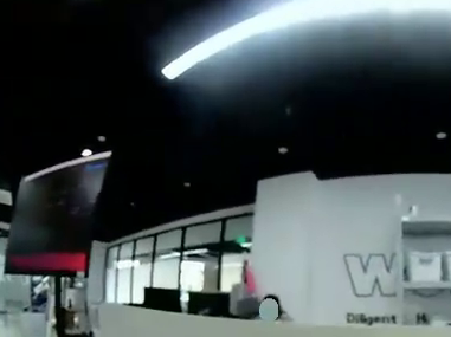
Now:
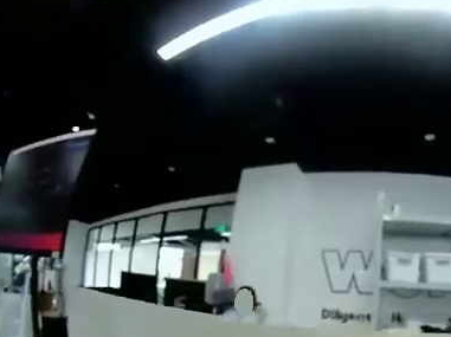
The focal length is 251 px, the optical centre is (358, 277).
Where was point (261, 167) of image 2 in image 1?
[276, 177]
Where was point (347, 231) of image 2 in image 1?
[367, 234]
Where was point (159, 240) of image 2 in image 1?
[179, 255]
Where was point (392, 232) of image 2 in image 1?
[411, 233]
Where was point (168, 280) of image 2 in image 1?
[191, 294]
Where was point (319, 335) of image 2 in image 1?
[359, 333]
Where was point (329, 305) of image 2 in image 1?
[354, 309]
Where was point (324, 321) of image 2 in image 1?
[349, 324]
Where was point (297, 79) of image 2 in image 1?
[304, 88]
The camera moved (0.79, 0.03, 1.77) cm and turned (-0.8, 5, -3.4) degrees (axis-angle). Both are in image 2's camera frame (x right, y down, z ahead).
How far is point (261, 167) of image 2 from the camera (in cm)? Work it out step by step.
Match in image 1: (276, 177)
Lens distortion: too large to triangulate
Depth ≈ 273.2 cm
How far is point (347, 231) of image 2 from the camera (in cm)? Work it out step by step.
Match in image 1: (367, 234)
Lens distortion: small
Without the rotation = (367, 234) rotated by (0.8, -5, 3.4) degrees = (348, 230)
Parallax in x = 348 - 347 = 1 px, too small to triangulate
Depth ≈ 271.7 cm
